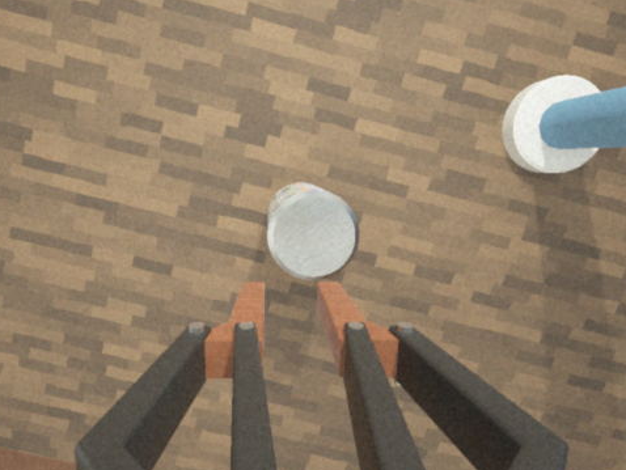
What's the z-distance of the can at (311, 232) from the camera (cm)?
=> approximately 26.4 centimeters
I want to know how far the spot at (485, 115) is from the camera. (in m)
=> approximately 0.388 meters
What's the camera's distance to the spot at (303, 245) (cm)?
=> approximately 26.5 centimeters
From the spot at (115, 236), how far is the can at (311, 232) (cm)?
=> approximately 22.6 centimeters
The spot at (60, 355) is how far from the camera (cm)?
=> approximately 38.1 centimeters
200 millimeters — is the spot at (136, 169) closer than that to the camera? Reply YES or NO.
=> NO
